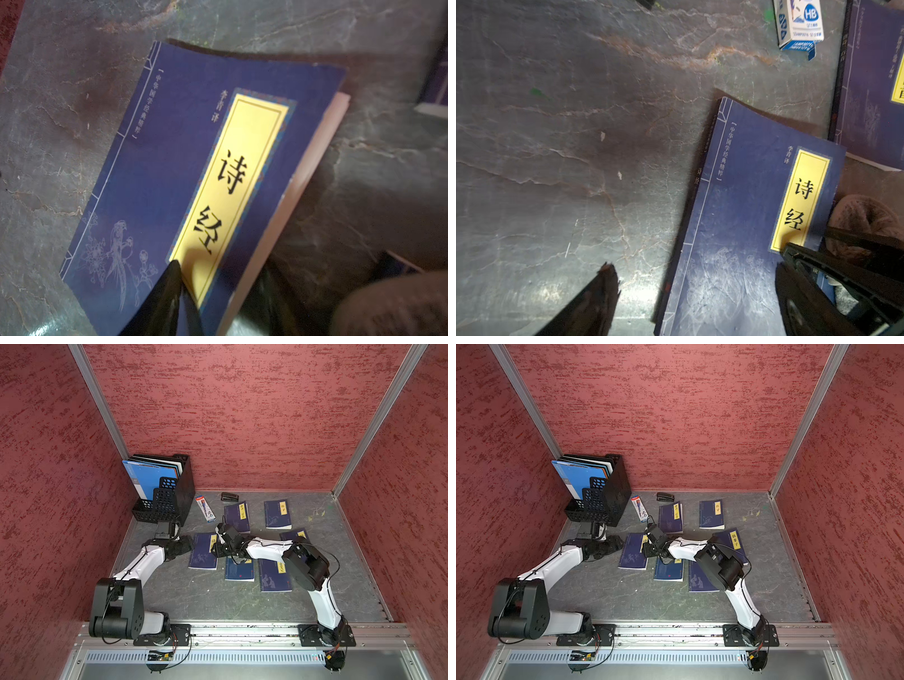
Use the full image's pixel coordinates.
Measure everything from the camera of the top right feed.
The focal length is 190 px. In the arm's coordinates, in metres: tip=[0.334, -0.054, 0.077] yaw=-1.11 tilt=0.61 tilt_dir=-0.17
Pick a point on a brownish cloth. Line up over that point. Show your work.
Brownish cloth: pixel (862, 219)
Where the gripper would land: (665, 231)
Error right in the image ≈ 0.222 m
Error up in the image ≈ -0.007 m (measured parallel to the ground, though from here the point appears above the landing spot)
Image right, in the arm's axes = (cos(yaw), sin(yaw)) = (cos(-1.11), sin(-1.11)) = (0.445, -0.896)
Image up, in the arm's axes = (-sin(yaw), cos(yaw)) = (0.896, 0.445)
Move = error right * image right + error up * image up = 0.222 * (0.445, -0.896) + (-0.007) * (0.896, 0.445) = (0.093, -0.202) m
New position = tip + move = (0.334, -0.054) + (0.093, -0.202) = (0.427, -0.256) m
Length of the move = sqrt(0.093^2 + (-0.202)^2) = 0.222 m
Lined up before the move (within 0.02 m)? 0.222 >= 0.02, so no
